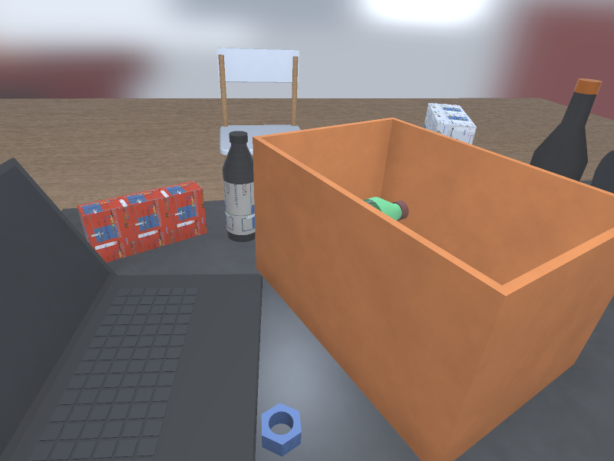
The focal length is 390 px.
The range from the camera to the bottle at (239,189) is 65.0 centimetres.
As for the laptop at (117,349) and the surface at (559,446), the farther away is the laptop at (117,349).
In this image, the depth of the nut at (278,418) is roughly 39.9 centimetres.
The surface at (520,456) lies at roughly 38.6 centimetres from the camera.
